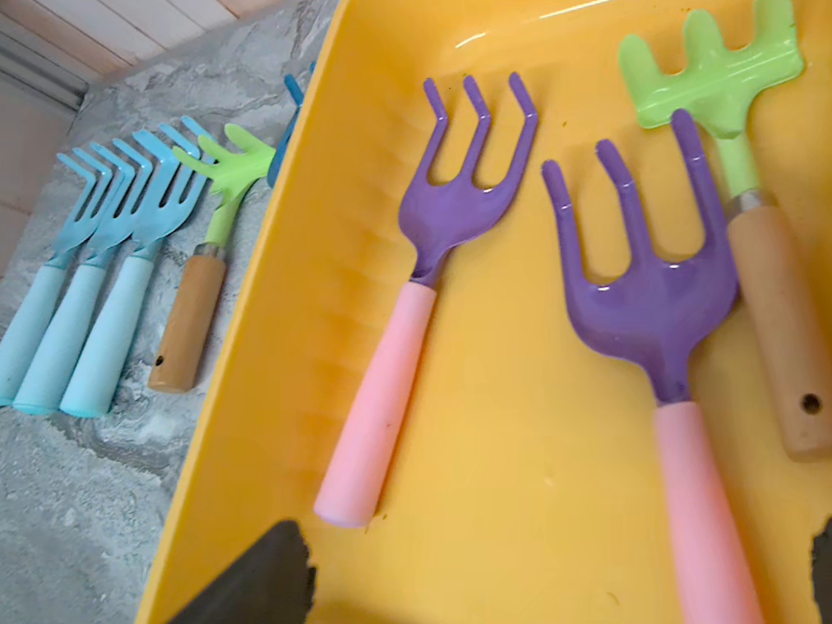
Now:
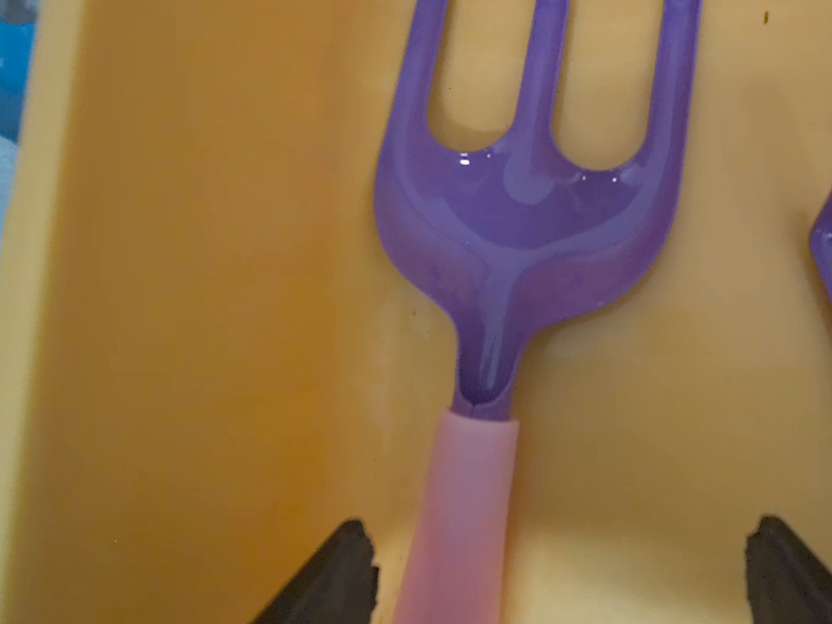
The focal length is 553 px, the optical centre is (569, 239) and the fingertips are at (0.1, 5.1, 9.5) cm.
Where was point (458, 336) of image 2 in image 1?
[417, 253]
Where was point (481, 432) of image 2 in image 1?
[411, 288]
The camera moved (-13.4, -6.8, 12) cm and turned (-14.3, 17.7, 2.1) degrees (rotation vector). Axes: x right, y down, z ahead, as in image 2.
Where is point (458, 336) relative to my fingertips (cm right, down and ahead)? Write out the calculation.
Same point in image 1: (417, 253)
Lens distortion: small
Corrected for the turn = (417, 253) rotated by (14.3, -17.7, -2.1) degrees = (199, 113)
Parallax in x = 199 - 458 = -259 px
Pixels from centre = 199 - 569 = -370 px
Depth = (focal length × move right - pixels from centre × move ahead) / parallax = (553 × (-13.4) - (-370) × 12) / (-259) = (-7410.2 - (-4440)) / (-259) = -2970.2 / (-259) = 11.5 cm
Right of the camera = (x - centre x) × depth / focal length = (458 - 569) × 11.5 / 553 = -2.3 cm
Down from the camera = (y - centre y) × depth / focal length = (336 - 239) × 11.5 / 553 = 2.0 cm
From the fingertips = (right, down, depth) - fingertips = (-2.3, 2.0, 11.5) - (0.1, 5.1, 9.5) = (-2.4, -3.1, 2.0) cm
Between the fingers? no
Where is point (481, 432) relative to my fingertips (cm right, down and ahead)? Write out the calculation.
Same point in image 1: (411, 288)
Lens distortion: small
Corrected for the turn = (411, 288) rotated by (14.3, -17.7, -2.1) degrees = (197, 155)
Parallax in x = 197 - 481 = -284 px
Pixels from centre = 197 - 569 = -372 px
Depth = (focal length × move right - pixels from centre × move ahead) / parallax = (553 × (-13.4) - (-372) × 12) / (-284) = (-7410.2 - (-4464)) / (-284) = -2946.2 / (-284) = 10.4 cm
Right of the camera ≈ -1.7 cm
Down from the camera ≈ 3.4 cm
From the fingertips = (right, down, depth) - fingertips = (-1.7, 3.4, 10.4) - (0.1, 5.1, 9.5) = (-1.8, -1.7, 0.9) cm
Between the fingers? no
